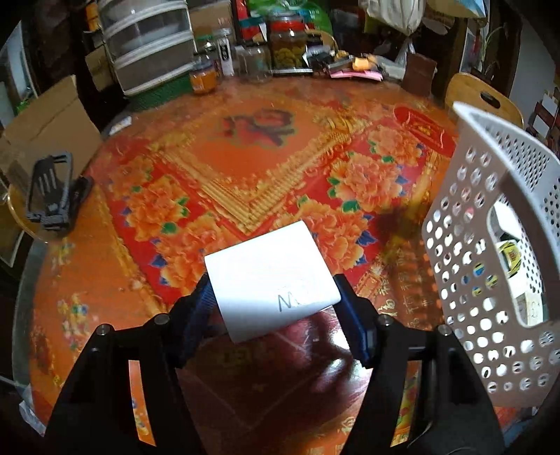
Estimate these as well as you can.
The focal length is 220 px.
### Let's figure out how wide the white box at 269,276 is.
2.2 inches

### Out of the red flowered tablecloth at 252,157 and the white box at 269,276, which is closer in?
the white box

### If I drew a straight line from the white box at 269,276 to the red flowered tablecloth at 252,157, how long would it be?
7.6 inches

